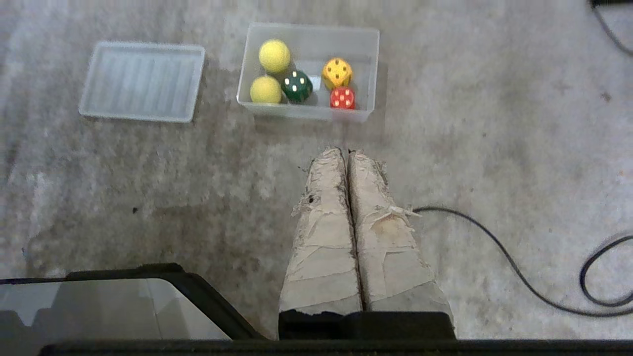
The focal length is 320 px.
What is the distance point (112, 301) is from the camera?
0.378m

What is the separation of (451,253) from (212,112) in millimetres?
567

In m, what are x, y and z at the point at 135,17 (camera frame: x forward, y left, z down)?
(0.754, 0.438, -0.388)

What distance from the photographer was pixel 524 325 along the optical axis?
567 mm

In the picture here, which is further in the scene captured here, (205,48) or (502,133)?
(205,48)

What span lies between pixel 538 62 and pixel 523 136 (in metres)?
0.171

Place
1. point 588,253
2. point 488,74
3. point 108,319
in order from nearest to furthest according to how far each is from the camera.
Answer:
1. point 108,319
2. point 588,253
3. point 488,74

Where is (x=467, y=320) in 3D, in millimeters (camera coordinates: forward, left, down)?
(573, -273, 257)

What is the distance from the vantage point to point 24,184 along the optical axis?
690 mm

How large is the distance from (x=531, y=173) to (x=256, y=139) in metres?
0.556

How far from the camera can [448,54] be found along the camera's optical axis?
0.677 meters

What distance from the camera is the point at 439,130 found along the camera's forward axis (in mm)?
645

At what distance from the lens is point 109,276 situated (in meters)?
0.396

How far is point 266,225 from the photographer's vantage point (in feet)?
2.075

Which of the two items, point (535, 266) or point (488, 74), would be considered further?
point (488, 74)

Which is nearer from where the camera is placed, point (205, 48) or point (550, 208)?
point (550, 208)

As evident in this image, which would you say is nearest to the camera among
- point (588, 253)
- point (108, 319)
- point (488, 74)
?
point (108, 319)

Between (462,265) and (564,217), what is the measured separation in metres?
0.218

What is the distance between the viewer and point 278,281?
0.612m

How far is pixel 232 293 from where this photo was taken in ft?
2.005

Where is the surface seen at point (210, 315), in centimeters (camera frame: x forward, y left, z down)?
(37.9, 12.9, 16.4)

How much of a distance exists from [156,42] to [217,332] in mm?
671

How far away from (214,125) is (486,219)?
584mm
